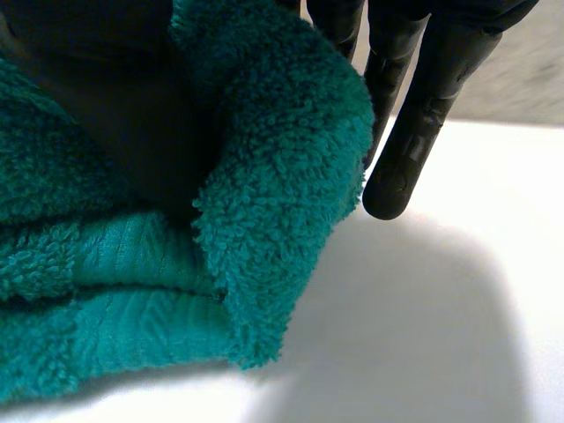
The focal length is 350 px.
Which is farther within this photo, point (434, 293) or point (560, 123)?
point (560, 123)

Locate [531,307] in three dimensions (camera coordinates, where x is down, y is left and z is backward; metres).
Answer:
(0.085, -0.216, -0.293)

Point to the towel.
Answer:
[265,176]

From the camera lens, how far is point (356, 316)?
0.304 meters

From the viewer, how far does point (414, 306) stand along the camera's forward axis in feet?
1.003

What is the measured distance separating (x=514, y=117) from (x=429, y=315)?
0.375 metres

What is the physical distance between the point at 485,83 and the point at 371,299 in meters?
0.401

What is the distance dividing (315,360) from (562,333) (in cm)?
20.0

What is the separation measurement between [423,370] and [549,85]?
0.442 meters

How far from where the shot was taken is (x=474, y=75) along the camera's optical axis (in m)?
0.515

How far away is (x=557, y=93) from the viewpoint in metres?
0.473

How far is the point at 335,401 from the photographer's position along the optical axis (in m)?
0.263

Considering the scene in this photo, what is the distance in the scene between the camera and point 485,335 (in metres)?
0.285

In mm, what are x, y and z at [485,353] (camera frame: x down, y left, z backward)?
(117, -166, -276)

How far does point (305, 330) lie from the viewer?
299mm

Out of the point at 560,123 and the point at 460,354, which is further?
the point at 560,123

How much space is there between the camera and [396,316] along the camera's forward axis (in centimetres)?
30.1

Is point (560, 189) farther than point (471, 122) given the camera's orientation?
No
